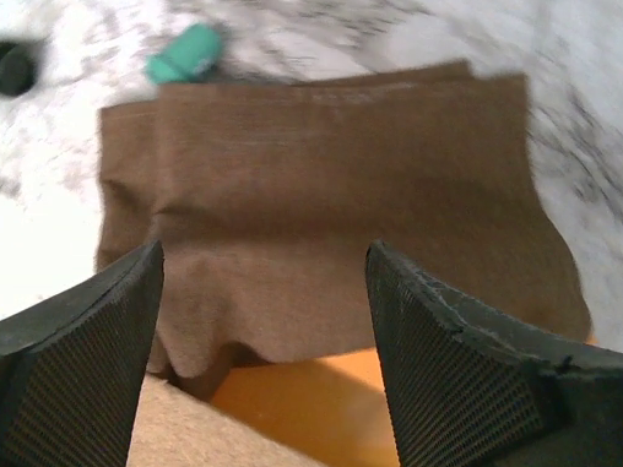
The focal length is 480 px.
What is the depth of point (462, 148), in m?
0.307
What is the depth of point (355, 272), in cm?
23.6
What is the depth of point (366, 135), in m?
0.309
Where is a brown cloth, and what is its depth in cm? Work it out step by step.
Position in the image: (266, 186)
Opposite edges: (98, 254), (533, 189)
Size in pixels = √((533 − 98)² + (254 − 189)²) = 440 px
Physical size ≈ 27.1 cm
Distance = focal length × physical size / size in pixels = 480 × 27.1 / 440 = 29.6 cm
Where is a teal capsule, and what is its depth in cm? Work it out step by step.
Position in the image: (193, 52)
Opposite edges: (157, 82), (218, 34)
Size in pixels = √((218 − 157)² + (82 − 34)²) = 78 px
Physical size ≈ 4.8 cm
Distance = focal length × physical size / size in pixels = 480 × 4.8 / 78 = 29.5 cm
